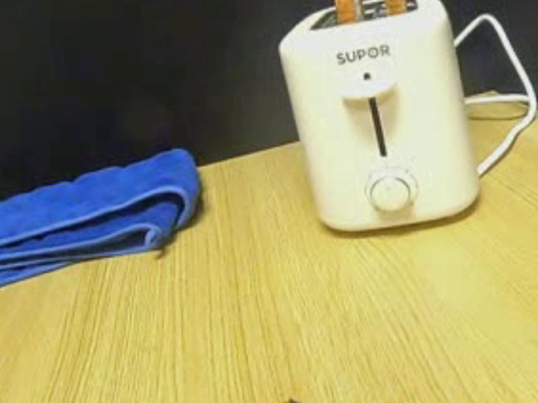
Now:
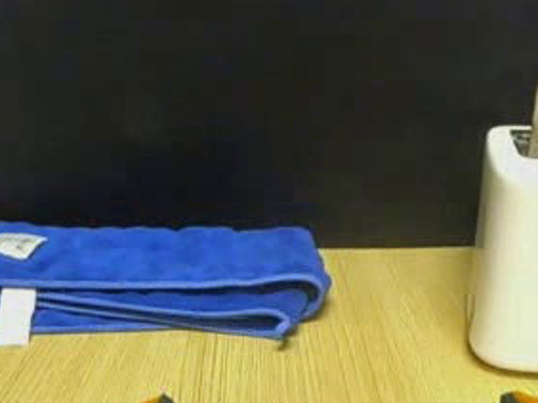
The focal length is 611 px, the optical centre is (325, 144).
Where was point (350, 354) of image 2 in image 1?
[216, 247]
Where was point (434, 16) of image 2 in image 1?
out of view
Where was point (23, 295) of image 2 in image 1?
out of view
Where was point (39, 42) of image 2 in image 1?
out of view
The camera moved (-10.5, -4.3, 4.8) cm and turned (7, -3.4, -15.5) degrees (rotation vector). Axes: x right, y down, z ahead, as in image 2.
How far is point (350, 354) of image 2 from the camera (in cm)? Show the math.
Match in image 1: (216, 247)
Lens distortion: too large to triangulate
Depth by eye: about 42.0 cm
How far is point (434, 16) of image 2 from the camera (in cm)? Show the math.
Match in image 1: out of view, so can't triangulate
Depth by eye: about 55.1 cm
